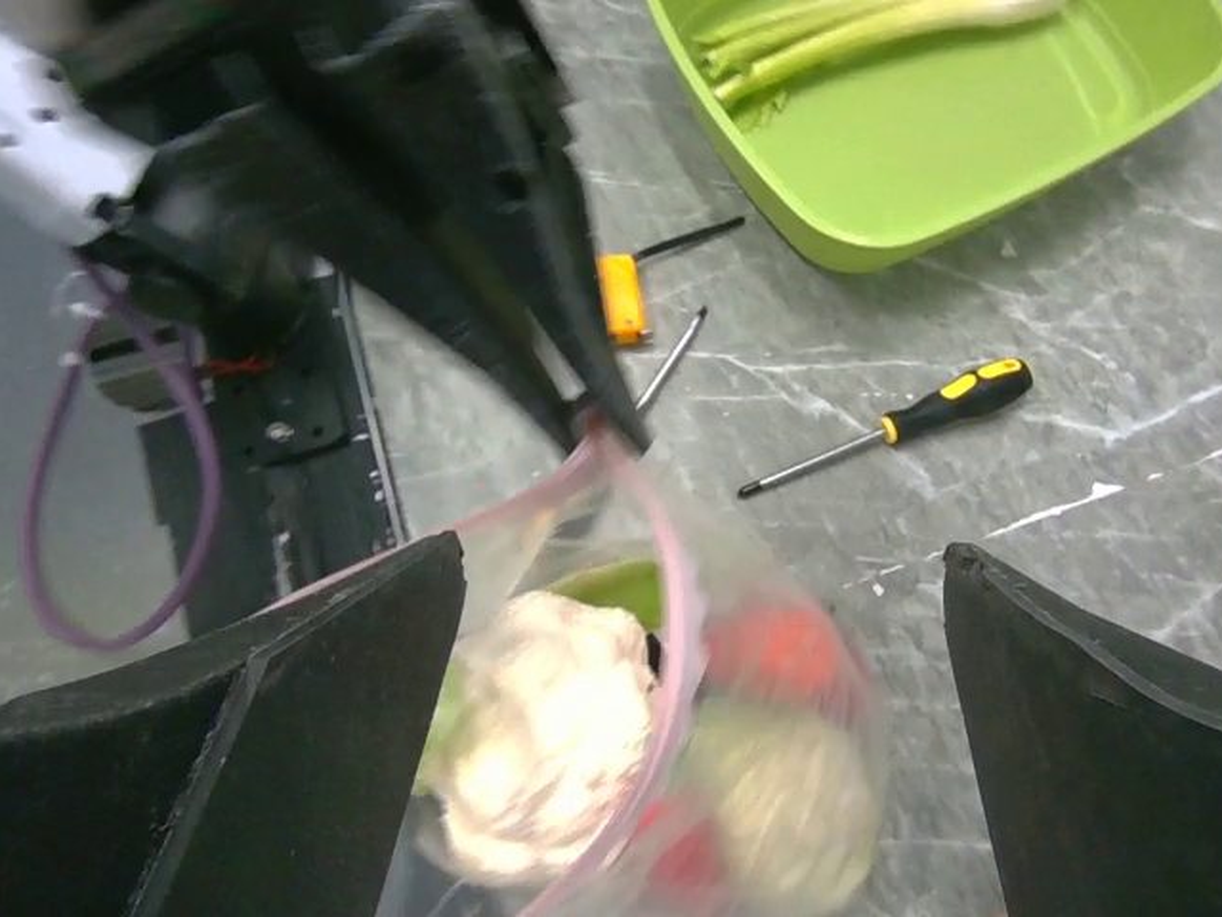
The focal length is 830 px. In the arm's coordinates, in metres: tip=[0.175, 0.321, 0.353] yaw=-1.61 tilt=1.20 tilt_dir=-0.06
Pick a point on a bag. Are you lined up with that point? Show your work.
Bag: pixel (632, 658)
Going straight down, the gripper lands at: (687, 683)
Gap right in the image ≈ -0.021 m
Gap up in the image ≈ -0.002 m
Image right, in the arm's axes = (cos(yaw), sin(yaw)) = (cos(-1.61), sin(-1.61)) = (-0.039, -0.999)
Image up, in the arm's axes = (-sin(yaw), cos(yaw)) = (0.999, -0.039)
Move = gap right × image right + gap up × image up = -0.021 × (-0.039, -0.999) + (-0.002) × (0.999, -0.039) = (-0.001, 0.021) m
New position = tip + move = (0.175, 0.321) + (-0.001, 0.021) = (0.174, 0.342) m
Distance to move = √((-0.001)² + 0.021²) = 0.021 m
Lined up (within 0.02 m)? 0.021 ≥ 0.02, so no
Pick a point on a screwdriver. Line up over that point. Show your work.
Screwdriver: pixel (997, 383)
Going straight down, the gripper lands at: (687, 683)
Gap right in the image ≈ 0.189 m
Gap up in the image ≈ 0.180 m
Image right, in the arm's axes = (cos(yaw), sin(yaw)) = (cos(-1.61), sin(-1.61)) = (-0.039, -0.999)
Image up, in the arm's axes = (-sin(yaw), cos(yaw)) = (0.999, -0.039)
Move = gap right × image right + gap up × image up = 0.189 × (-0.039, -0.999) + 0.180 × (0.999, -0.039) = (0.172, -0.196) m
New position = tip + move = (0.175, 0.321) + (0.172, -0.196) = (0.347, 0.125) m
Distance to move = √(0.172² + (-0.196)²) = 0.261 m
Already lined up (within 0.02 m)? 0.261 ≥ 0.02, so no
